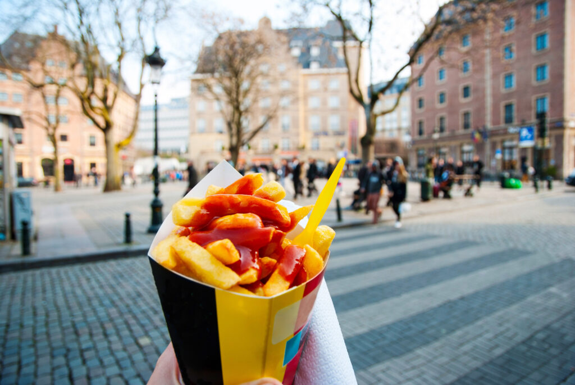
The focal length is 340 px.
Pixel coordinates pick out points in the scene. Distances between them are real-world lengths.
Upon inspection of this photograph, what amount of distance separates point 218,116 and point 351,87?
37.5m

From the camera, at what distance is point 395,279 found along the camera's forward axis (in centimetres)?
519

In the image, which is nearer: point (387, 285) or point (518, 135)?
point (387, 285)

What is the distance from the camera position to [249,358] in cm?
73

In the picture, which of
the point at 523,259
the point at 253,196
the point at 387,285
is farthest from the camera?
the point at 523,259

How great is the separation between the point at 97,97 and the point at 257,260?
24.2 meters

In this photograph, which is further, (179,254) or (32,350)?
(32,350)

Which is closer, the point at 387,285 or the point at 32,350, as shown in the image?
the point at 32,350

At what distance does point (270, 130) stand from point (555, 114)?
33.3m

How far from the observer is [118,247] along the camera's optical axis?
23.3 feet

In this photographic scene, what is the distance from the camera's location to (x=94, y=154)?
53844 millimetres

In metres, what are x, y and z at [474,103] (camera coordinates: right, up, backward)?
(21.37, 10.19, -38.78)

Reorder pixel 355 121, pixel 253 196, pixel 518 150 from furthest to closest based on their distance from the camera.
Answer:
1. pixel 355 121
2. pixel 518 150
3. pixel 253 196

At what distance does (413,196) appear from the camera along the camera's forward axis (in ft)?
56.5

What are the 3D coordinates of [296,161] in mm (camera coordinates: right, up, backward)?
(445, 1484, -16328)

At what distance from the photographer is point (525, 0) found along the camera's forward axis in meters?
12.2

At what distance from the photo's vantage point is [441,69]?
41781 millimetres

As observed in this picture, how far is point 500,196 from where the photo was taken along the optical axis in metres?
16.1

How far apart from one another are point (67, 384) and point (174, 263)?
2904mm

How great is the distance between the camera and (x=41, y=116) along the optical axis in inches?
1007

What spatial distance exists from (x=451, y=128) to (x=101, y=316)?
4472cm

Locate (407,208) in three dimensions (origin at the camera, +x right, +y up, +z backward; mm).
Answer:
(3442, -449, -9711)

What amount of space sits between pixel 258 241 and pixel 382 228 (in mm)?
9299
